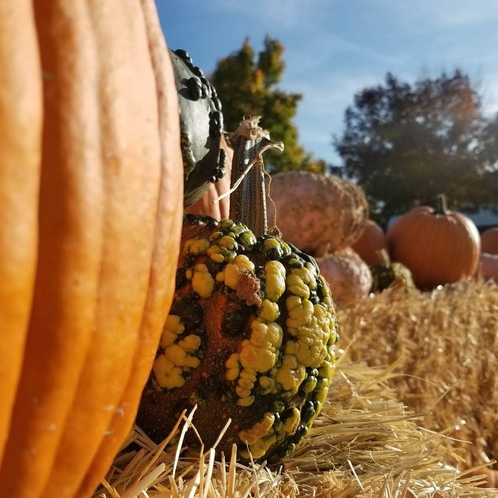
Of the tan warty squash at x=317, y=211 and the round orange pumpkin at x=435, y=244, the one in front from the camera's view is the tan warty squash.
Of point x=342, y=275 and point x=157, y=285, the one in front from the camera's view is point x=157, y=285.
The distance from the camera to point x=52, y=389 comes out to 0.75 m.
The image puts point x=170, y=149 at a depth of 0.81 m.
